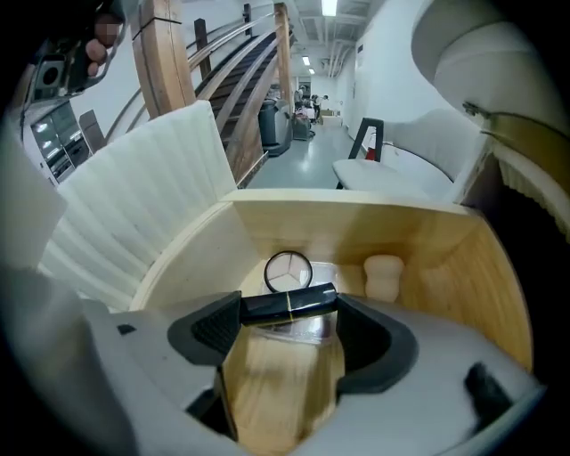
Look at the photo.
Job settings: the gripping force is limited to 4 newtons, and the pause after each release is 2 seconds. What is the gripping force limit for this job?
The gripping force is limited to 4 newtons.
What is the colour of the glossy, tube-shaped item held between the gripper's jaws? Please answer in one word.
Black
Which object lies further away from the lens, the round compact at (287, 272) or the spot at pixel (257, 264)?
The spot at pixel (257, 264).
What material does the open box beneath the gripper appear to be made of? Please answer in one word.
Wood
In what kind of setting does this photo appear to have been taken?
The photo appears to have been taken indoors, in a long room with a staircase and a smooth, pale floor.
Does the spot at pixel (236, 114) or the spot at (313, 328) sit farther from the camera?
The spot at pixel (236, 114).
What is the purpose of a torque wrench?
A torque wrench is used to tighten a fastener to a specified torque.
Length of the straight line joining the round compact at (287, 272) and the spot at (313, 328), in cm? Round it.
6 centimetres.
